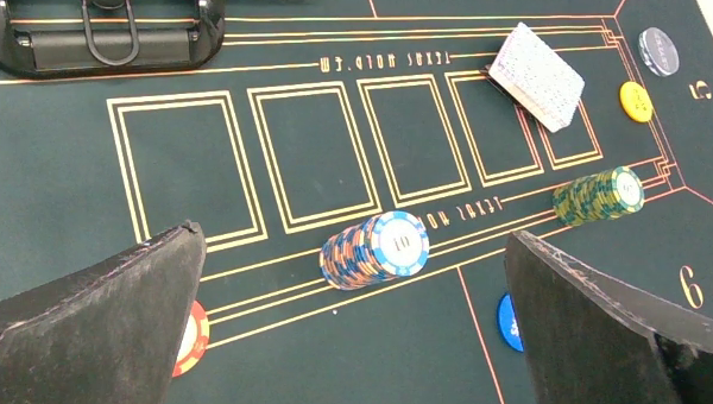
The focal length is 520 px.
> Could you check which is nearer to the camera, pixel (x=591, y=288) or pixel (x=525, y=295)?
The closer one is pixel (x=591, y=288).
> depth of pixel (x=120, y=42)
313mm from the camera.
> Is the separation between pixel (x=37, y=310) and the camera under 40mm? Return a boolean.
False
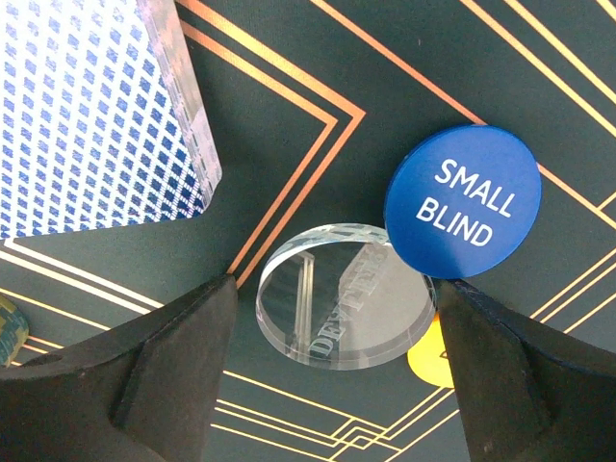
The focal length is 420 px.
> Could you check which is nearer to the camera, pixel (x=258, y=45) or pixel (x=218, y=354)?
The closer one is pixel (x=258, y=45).
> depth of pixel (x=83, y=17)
77mm from the camera.
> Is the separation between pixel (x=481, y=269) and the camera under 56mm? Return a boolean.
False
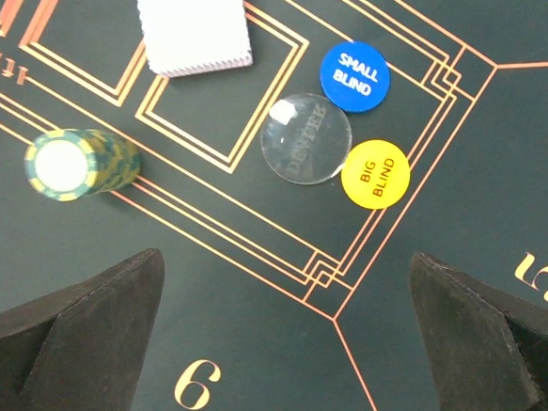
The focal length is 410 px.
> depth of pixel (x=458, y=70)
282mm from the camera.
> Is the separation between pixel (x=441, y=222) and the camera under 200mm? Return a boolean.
False
